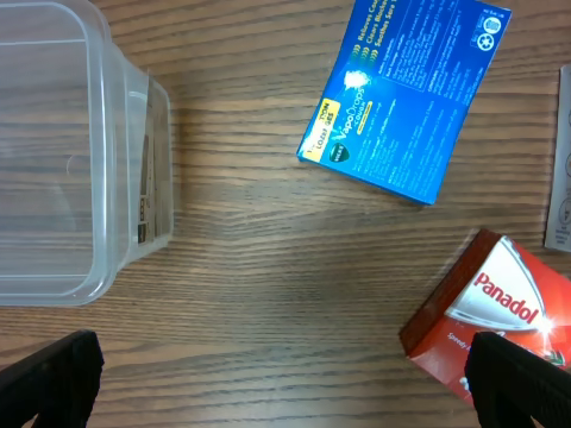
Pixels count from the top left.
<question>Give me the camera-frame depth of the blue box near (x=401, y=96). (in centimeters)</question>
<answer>~21.2 centimeters</answer>
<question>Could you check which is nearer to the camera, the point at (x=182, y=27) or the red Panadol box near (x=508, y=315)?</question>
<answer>The red Panadol box near (x=508, y=315)</answer>
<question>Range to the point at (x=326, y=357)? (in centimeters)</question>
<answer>~25.6 centimeters</answer>
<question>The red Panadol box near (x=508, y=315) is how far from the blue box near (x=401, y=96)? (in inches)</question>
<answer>~5.2 inches</answer>
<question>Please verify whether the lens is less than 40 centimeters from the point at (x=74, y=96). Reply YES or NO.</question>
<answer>YES</answer>
